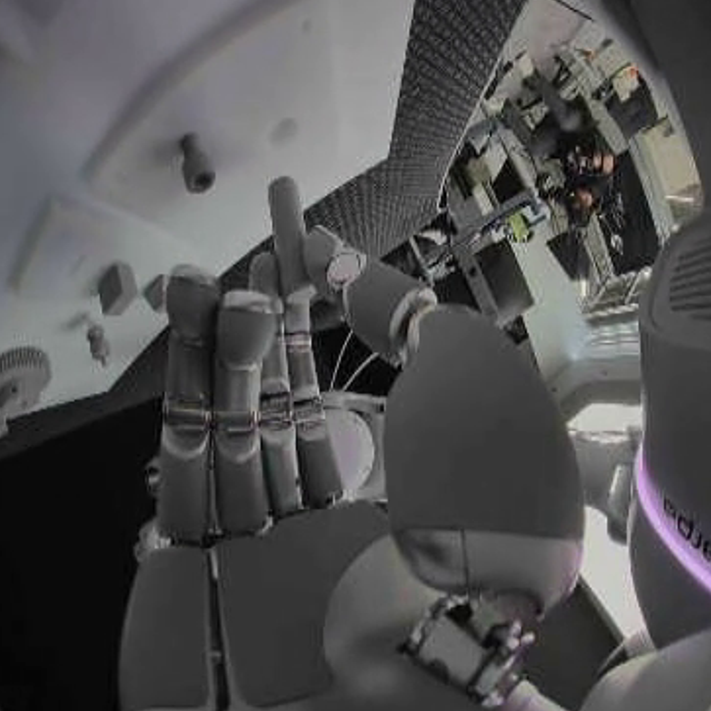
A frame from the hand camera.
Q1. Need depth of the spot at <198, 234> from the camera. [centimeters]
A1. It's about 15.3cm away.

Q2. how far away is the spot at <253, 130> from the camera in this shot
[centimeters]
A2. Roughly 10.8cm from the viewpoint.

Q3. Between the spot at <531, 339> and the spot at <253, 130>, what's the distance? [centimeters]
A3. Around 424.2cm, point to point.

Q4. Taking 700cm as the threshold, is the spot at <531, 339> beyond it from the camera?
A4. No

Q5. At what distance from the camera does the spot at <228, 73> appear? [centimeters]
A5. About 7.3cm from the camera.

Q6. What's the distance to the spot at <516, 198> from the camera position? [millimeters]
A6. Looks like 1070mm.

